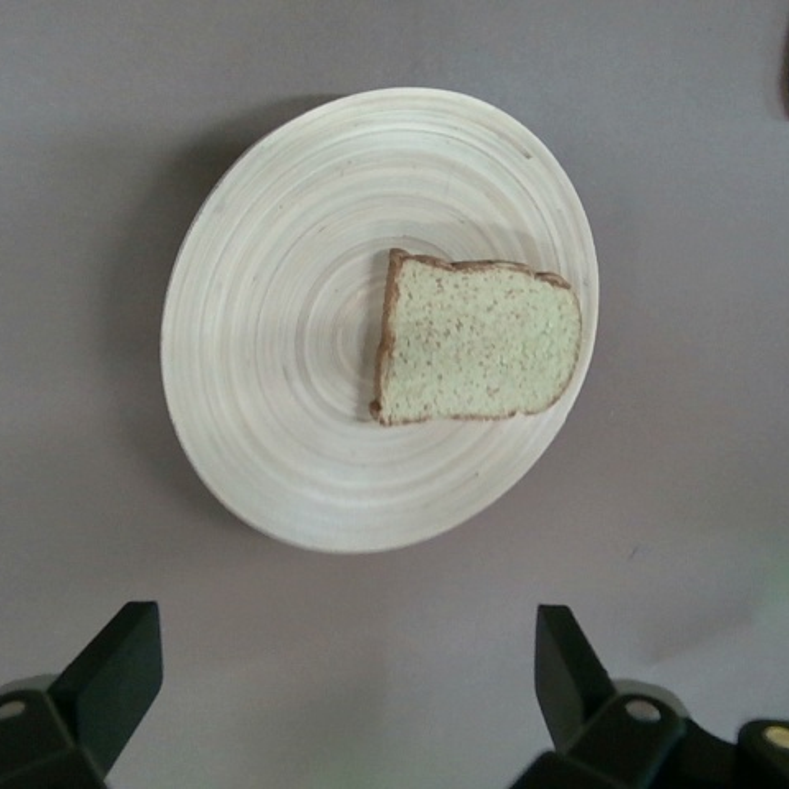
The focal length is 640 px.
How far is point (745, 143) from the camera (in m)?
0.517
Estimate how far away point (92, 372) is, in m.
0.376
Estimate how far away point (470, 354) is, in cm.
44.0
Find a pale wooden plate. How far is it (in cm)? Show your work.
Pixel: (286, 346)
Edge pixels: (378, 91), (378, 551)
Span in the image = 551 - 91 = 460 px
Real span ≈ 30.2 cm
Depth = focal length × real span / span in the image = 640 × 30.2 / 460 = 42.0 cm
